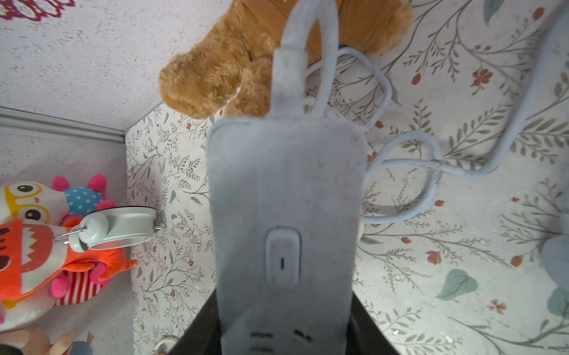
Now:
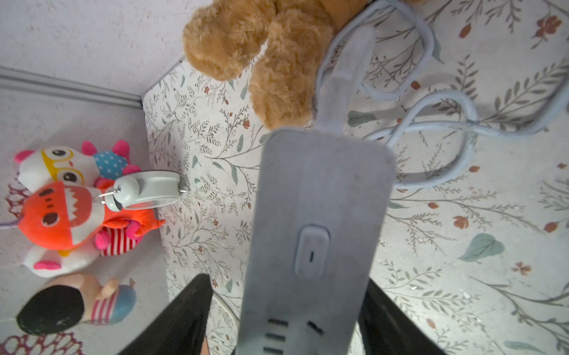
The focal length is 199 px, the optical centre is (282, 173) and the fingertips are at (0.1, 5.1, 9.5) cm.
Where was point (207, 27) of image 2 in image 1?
[182, 71]
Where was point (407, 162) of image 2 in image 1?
[378, 196]
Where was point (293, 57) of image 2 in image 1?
[262, 99]
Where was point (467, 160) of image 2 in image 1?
[432, 194]
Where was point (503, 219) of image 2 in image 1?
[472, 253]
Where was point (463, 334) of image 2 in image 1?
out of view
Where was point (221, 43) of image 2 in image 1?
[196, 85]
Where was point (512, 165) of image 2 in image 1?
[472, 199]
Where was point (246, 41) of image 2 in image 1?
[221, 84]
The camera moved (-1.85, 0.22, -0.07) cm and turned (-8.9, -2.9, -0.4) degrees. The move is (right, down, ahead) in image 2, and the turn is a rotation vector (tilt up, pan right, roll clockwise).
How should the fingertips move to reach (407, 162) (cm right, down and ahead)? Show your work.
Match in image 1: (378, 196)
Lens distortion: small
Corrected for the turn = (378, 196) rotated by (8.9, 2.9, 0.4) degrees = (390, 166)
Disparity in x = 390 - 407 = -17 px
Pixels from centre = 390 - 282 = 108 px
Depth = (focal length * move right - pixels from centre * move ahead) / disparity = (199 * (-1.85) - 108 * (-0.07)) / (-17) = (-368.15 - (-7.56)) / (-17) = -360.59 / (-17) = 21.2 cm
Right of the camera = (x - centre x) * depth / focal length = (407 - 282) * 21.2 / 199 = 13.3 cm
Down from the camera = (y - centre y) * depth / focal length = (162 - 173) * 21.2 / 199 = -1.2 cm
From the fingertips = (right, down, depth) - fingertips = (13.3, -1.2, 21.2) - (0.1, 5.1, 9.5) = (13.2, -6.3, 11.7) cm
Between the fingers? no
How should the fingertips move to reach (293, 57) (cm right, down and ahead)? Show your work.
Match in image 1: (262, 99)
Lens distortion: small
Corrected for the turn = (262, 99) rotated by (8.9, 2.9, 0.4) degrees = (272, 62)
Disparity in x = 272 - 293 = -21 px
Pixels from centre = 272 - 282 = -10 px
Depth = (focal length * move right - pixels from centre * move ahead) / disparity = (199 * (-1.85) - (-10) * (-0.07)) / (-21) = (-368.15 - 0.7) / (-21) = -368.85 / (-21) = 17.6 cm
Right of the camera: about 1.0 cm
Down from the camera: about -9.6 cm
From the fingertips = (right, down, depth) - fingertips = (1.0, -9.6, 17.6) - (0.1, 5.1, 9.5) = (0.9, -14.7, 8.1) cm
Between the fingers? no
